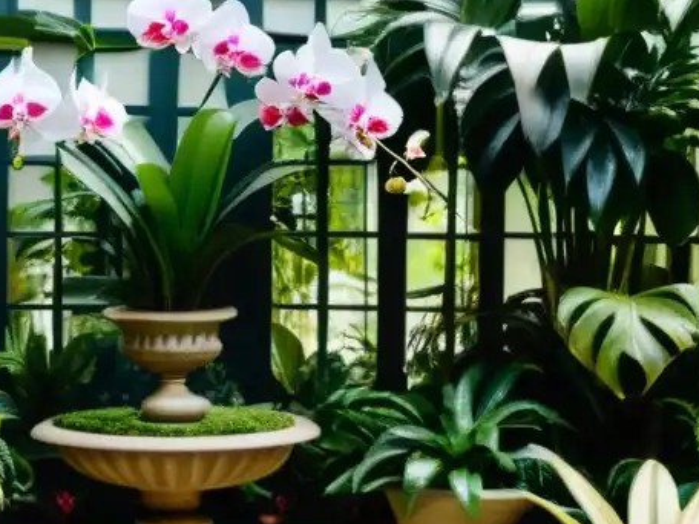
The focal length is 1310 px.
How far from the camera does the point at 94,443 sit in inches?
133

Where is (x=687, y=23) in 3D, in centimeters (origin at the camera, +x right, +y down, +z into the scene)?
(85, -60, 343)

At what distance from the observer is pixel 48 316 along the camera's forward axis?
14.3 feet

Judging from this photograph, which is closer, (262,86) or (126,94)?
(262,86)

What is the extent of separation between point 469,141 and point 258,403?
49.4 inches

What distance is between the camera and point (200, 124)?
140 inches

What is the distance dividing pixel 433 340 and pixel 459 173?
573mm

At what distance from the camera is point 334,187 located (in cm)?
447

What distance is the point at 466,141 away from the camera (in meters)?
3.69

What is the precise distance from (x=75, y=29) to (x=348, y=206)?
117 cm

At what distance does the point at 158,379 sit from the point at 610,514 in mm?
1869

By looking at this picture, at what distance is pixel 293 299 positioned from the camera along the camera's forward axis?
4.44 meters

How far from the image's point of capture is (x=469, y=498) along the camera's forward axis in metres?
3.47

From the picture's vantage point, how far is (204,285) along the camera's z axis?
12.1 ft

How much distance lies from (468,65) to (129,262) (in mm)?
1089

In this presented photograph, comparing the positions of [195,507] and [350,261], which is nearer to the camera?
[195,507]

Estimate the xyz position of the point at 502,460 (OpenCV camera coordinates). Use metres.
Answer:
(0.41, 0.54, 3.61)

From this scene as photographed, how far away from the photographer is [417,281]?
4474 millimetres

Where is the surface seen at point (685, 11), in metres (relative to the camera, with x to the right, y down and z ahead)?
(0.84, -0.63, 3.38)

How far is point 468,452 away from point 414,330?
86cm

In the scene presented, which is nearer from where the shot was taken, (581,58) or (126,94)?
(581,58)
